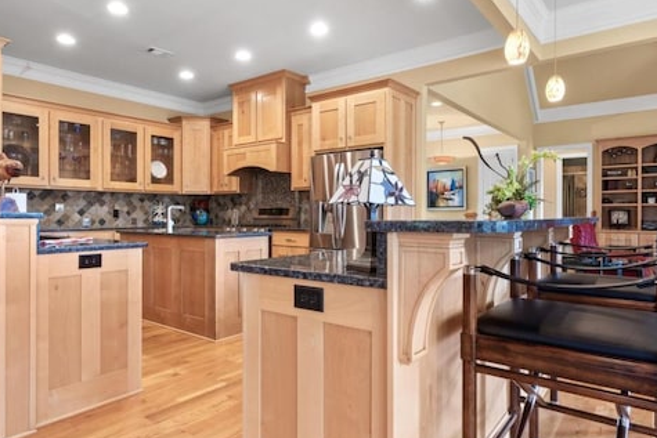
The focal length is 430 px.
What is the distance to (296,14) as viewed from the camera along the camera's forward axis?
136 inches

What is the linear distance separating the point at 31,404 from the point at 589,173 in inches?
320

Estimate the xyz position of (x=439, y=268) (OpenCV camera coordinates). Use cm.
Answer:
(30, 13, 116)

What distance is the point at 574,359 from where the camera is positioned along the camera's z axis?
47.0 inches

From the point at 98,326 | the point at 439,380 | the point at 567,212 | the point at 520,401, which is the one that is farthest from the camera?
the point at 567,212

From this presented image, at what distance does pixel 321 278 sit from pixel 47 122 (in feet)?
14.9

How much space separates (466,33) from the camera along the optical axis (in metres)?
3.89

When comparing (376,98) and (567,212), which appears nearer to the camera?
(376,98)

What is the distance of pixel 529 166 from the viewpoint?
2.02m

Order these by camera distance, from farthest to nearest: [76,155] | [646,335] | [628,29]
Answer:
[76,155] → [628,29] → [646,335]

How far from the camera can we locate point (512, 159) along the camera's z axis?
8.44m

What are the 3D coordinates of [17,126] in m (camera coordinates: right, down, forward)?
(-3.19, -0.95, 4.35)

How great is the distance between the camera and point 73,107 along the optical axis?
4790 mm

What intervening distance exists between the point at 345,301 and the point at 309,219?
3.82m

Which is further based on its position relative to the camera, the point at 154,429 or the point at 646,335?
the point at 154,429

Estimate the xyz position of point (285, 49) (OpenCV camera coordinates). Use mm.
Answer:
(-429, -1701, 4210)

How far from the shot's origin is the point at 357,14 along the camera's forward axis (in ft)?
11.4

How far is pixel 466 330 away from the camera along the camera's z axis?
1.36 meters

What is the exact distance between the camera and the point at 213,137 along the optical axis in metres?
5.89

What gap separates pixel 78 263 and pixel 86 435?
0.85 m

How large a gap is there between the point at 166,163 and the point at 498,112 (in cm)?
471

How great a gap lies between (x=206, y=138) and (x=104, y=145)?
131 cm

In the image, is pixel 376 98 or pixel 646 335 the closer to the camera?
pixel 646 335
